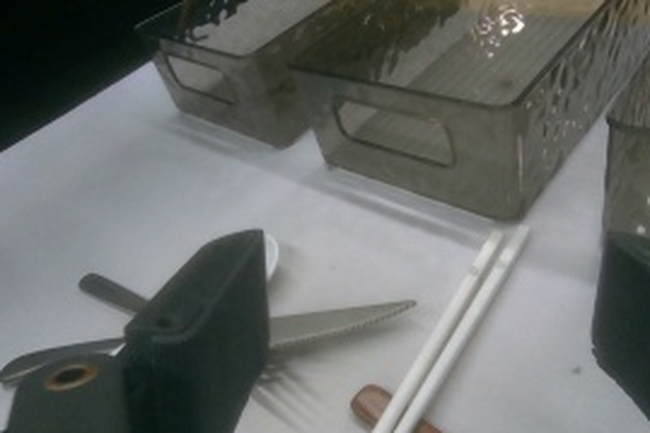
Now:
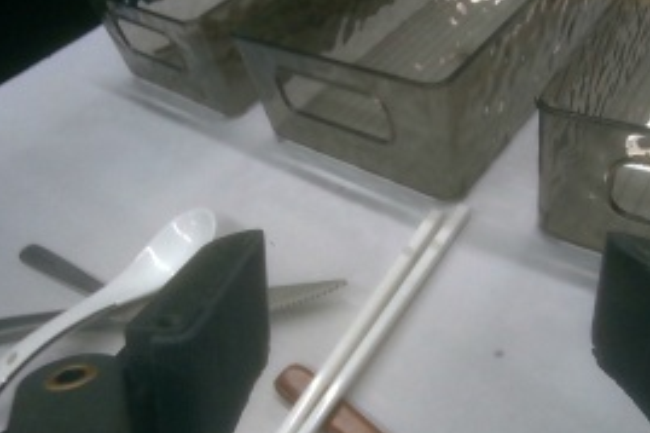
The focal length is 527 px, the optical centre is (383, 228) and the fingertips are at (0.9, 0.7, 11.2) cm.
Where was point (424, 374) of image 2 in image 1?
[503, 393]
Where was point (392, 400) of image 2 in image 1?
[473, 419]
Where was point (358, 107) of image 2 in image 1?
[415, 133]
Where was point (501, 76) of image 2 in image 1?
[557, 100]
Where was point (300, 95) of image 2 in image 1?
[352, 124]
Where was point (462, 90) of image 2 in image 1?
[525, 113]
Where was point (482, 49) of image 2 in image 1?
[543, 73]
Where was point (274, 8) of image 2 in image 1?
[326, 41]
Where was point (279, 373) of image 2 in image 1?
[354, 395]
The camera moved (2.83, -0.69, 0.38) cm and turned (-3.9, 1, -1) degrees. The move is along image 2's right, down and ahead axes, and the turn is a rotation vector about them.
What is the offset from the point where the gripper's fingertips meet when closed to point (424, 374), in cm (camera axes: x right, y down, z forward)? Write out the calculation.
Match in image 1: (503, 393)
Lens distortion: small
Corrected for the turn = (503, 393) rotated by (3.9, -1, 1) degrees = (489, 356)
Parallax in x = 489 - 424 = 65 px
Pixels from centre = 489 - 383 = 106 px
Depth = (focal length * move right - pixels from centre * move ahead) / parallax = (527 * 2.83 - 106 * 0.38) / 65 = (1491.41 - 40.28) / 65 = 1451.13 / 65 = 22.3 cm
Right of the camera = (x - centre x) * depth / focal length = (424 - 383) * 22.3 / 527 = 1.7 cm
Down from the camera = (y - centre y) * depth / focal length = (374 - 228) * 22.3 / 527 = 6.2 cm
From the fingertips = (right, down, depth) - fingertips = (1.7, 6.2, 22.3) - (0.9, 0.7, 11.2) = (0.8, 5.5, 11.1) cm
Would the fingertips close on that exact spot? no
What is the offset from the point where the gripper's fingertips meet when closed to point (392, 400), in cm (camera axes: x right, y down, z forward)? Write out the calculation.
Match in image 1: (473, 419)
Lens distortion: small
Corrected for the turn = (473, 419) rotated by (3.9, -1, 1) degrees = (459, 380)
Parallax in x = 459 - 392 = 67 px
Pixels from centre = 459 - 383 = 76 px
Depth = (focal length * move right - pixels from centre * move ahead) / parallax = (527 * 2.83 - 76 * 0.38) / 67 = (1491.41 - 28.88) / 67 = 1462.53 / 67 = 21.8 cm
Right of the camera = (x - centre x) * depth / focal length = (392 - 383) * 21.8 / 527 = 0.4 cm
Down from the camera = (y - centre y) * depth / focal length = (400 - 228) * 21.8 / 527 = 7.1 cm
From the fingertips = (right, down, depth) - fingertips = (0.4, 7.1, 21.8) - (0.9, 0.7, 11.2) = (-0.5, 6.4, 10.6) cm
Would the fingertips close on that exact spot? no
